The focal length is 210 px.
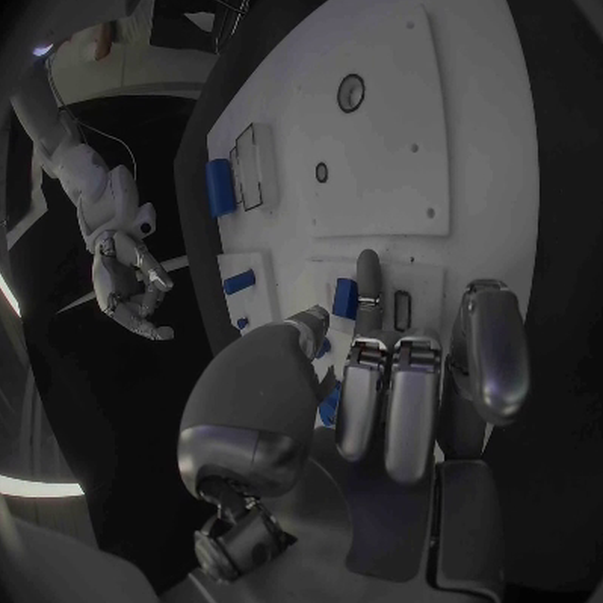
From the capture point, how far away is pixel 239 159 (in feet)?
0.671

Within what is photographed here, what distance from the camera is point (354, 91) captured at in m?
0.109

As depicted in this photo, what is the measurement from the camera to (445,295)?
106 millimetres

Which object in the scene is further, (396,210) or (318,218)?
(318,218)

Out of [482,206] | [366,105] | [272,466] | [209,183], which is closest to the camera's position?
[272,466]

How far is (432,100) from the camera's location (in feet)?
0.241

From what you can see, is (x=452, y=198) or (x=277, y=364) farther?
(x=452, y=198)

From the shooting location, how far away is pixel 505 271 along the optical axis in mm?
74

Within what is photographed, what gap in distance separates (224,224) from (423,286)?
11.57 inches

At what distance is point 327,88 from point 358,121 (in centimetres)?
3.7

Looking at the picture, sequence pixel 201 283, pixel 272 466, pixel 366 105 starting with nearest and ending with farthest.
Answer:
1. pixel 272 466
2. pixel 366 105
3. pixel 201 283

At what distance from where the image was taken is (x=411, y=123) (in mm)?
86

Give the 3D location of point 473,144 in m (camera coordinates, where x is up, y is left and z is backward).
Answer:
(0.069, -0.088, -0.071)

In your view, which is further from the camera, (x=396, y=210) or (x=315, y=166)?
(x=315, y=166)

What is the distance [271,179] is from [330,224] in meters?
0.082

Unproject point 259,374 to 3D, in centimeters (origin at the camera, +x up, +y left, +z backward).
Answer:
(-1.8, 1.4, -6.3)

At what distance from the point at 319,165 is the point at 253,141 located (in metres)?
0.081

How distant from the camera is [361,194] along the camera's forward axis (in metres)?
0.123

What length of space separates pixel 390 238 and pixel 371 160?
0.042 m

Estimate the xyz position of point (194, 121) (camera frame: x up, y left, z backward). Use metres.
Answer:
(0.306, 0.237, -0.350)

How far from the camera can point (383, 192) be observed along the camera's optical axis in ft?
0.366

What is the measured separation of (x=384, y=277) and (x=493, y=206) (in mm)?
76

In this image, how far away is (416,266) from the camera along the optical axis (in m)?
0.110
